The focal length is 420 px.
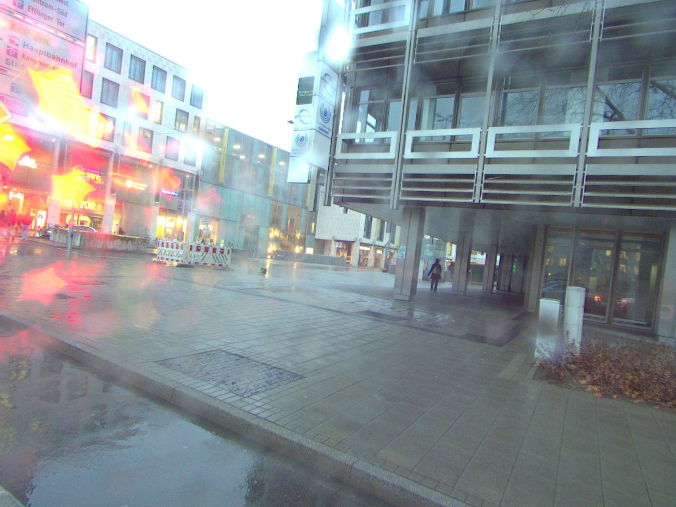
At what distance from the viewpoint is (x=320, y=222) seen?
8006cm

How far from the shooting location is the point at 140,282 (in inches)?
472

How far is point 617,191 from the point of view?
10.7 metres

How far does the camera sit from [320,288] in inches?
612

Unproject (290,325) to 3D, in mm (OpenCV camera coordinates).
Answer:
(-859, 1260, 7630)

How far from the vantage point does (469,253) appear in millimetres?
20396

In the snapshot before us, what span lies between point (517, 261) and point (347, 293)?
23.6m

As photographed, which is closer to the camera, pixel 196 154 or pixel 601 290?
pixel 601 290

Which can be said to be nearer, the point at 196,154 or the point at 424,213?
the point at 424,213

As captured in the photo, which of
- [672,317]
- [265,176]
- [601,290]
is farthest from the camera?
[265,176]

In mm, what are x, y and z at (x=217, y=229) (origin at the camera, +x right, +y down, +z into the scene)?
(-5772, -1120, 20385)

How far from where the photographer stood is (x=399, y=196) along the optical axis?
41.8 feet

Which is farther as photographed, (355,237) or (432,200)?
(355,237)

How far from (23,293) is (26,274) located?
3.29m

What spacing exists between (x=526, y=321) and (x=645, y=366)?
21.3 feet

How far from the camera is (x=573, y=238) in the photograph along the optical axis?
1392 cm

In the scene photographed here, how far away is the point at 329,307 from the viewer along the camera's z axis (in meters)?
10.8

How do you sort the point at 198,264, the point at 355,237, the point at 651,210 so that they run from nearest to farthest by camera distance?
1. the point at 651,210
2. the point at 198,264
3. the point at 355,237

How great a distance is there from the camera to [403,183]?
42.2 ft

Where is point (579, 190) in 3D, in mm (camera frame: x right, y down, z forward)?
(6103, -1525, 10325)

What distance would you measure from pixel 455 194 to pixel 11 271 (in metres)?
12.7

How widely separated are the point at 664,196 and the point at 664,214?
1161mm

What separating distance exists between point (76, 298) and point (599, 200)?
12710mm
